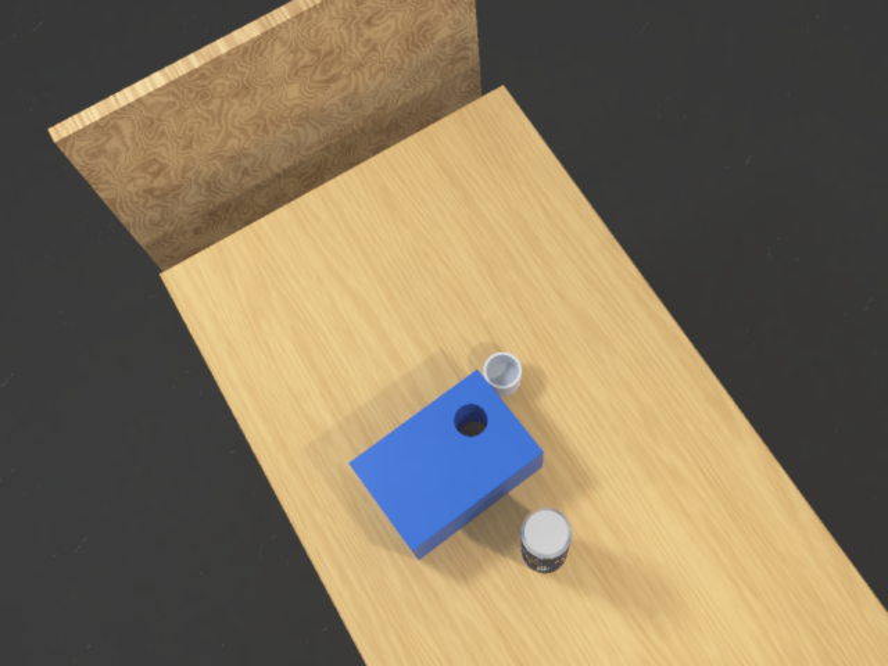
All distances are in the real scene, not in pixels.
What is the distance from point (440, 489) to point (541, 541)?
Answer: Approx. 14.0 cm
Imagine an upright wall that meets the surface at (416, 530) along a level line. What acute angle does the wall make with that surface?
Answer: Approx. 90 degrees
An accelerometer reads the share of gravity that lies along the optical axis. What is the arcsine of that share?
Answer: Approx. 70 degrees
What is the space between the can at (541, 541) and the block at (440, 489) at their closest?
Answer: Approx. 5.2 cm
